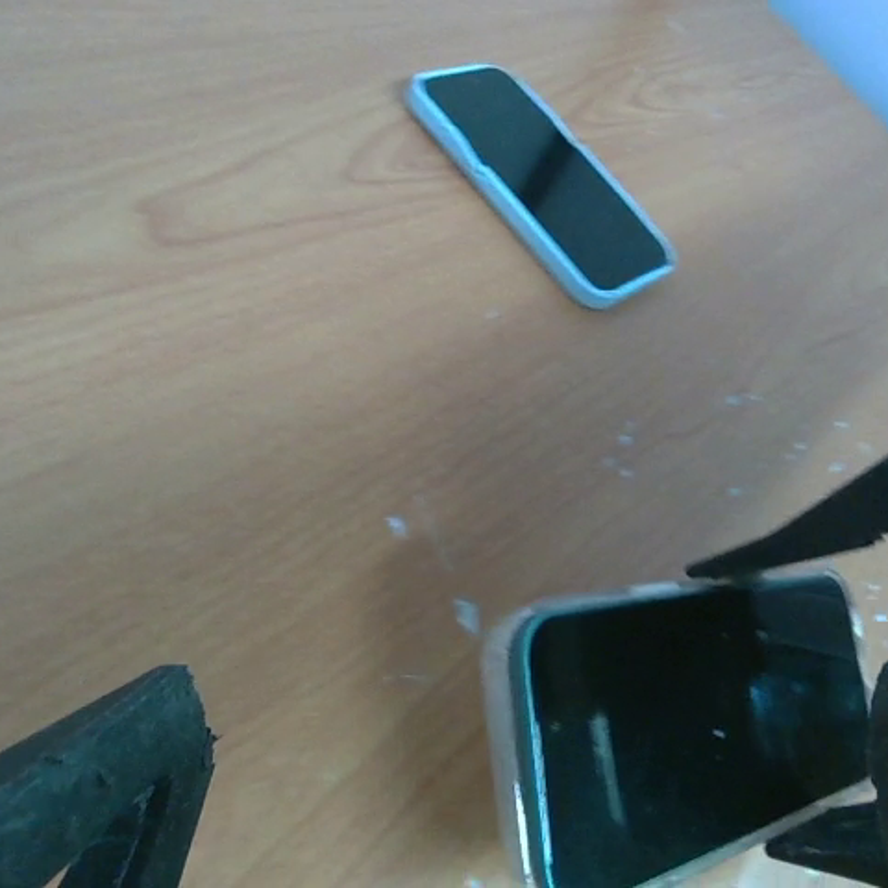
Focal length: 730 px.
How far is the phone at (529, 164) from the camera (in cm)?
38.4
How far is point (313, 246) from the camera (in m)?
0.290
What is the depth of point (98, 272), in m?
0.241
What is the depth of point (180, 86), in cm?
29.9
